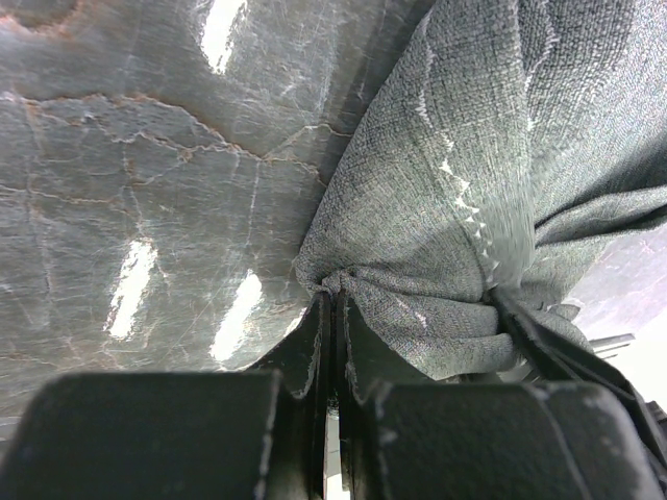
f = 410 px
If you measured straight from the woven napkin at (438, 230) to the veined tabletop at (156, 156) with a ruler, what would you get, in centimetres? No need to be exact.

~10 centimetres

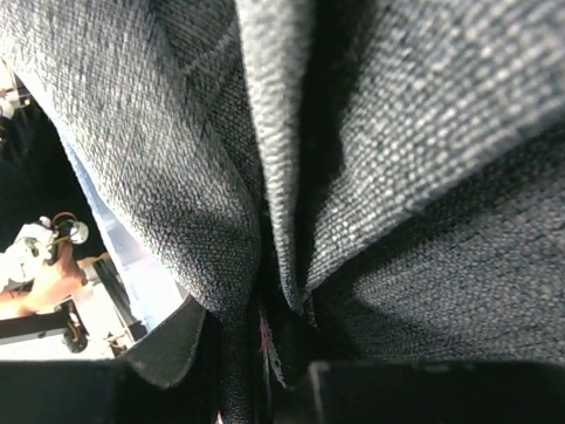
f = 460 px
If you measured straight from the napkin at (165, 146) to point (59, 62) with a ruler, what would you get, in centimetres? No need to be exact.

~3 centimetres

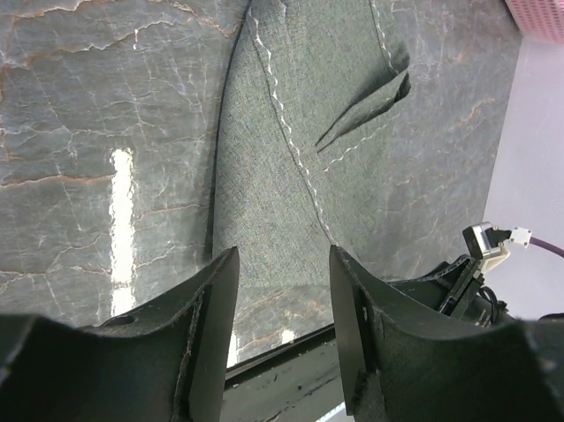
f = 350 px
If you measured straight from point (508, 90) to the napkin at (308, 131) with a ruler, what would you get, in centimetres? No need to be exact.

~58 centimetres

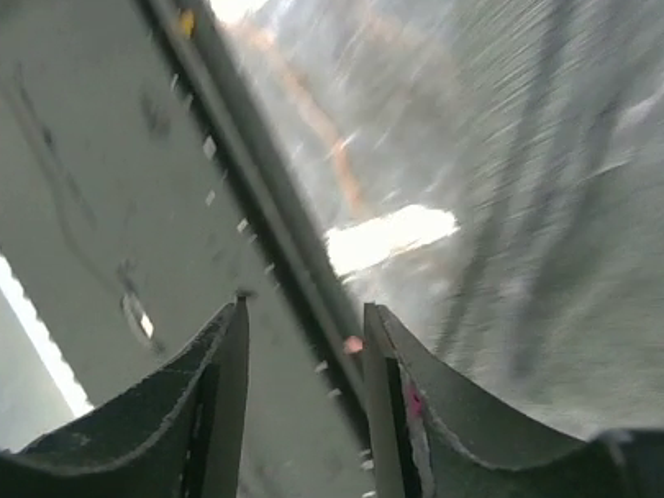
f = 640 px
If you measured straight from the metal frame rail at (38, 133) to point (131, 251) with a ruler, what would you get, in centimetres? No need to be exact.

~6 centimetres

